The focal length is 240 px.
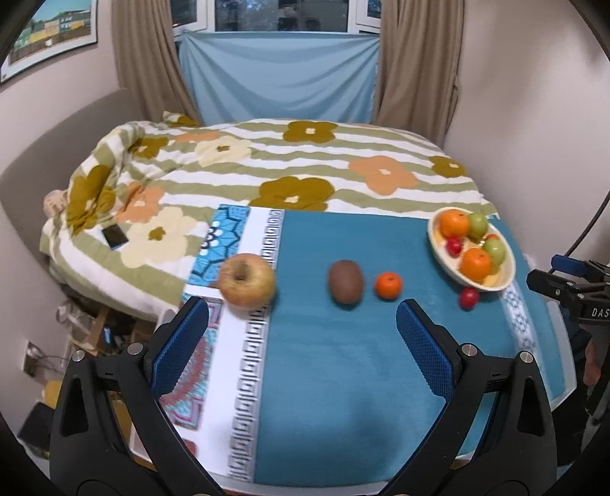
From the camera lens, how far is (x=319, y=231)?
400 millimetres

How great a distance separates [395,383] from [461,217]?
30.2 cm

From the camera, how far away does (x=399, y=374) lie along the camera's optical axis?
0.751 feet

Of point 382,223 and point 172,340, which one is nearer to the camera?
point 172,340

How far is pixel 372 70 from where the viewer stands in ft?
4.009

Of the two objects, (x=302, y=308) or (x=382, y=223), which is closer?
(x=302, y=308)

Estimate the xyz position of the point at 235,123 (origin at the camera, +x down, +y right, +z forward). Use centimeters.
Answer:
(-62.8, -38.6, 119.8)

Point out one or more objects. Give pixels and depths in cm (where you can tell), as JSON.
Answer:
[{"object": "yellow apple", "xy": [247, 281], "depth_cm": 26.0}, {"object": "mandarin", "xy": [388, 285], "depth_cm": 29.2}, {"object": "kiwi", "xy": [346, 281], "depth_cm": 28.9}, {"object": "blue cloth", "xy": [343, 363], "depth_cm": 24.5}, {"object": "red cherry tomato", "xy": [470, 298], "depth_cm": 27.5}, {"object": "bowl", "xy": [507, 275]}]

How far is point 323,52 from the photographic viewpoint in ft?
3.787

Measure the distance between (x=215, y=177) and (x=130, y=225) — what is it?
37.3 cm

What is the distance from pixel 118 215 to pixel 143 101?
1074mm

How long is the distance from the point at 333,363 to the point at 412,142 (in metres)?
1.216

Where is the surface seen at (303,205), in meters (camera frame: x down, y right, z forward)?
(-0.090, 0.000, 0.736)

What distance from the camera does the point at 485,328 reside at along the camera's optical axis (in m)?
0.258

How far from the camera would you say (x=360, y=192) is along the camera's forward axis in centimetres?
79.3

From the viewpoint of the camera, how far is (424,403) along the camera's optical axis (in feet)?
0.648

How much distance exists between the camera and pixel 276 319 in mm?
284

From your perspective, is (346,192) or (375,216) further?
(346,192)
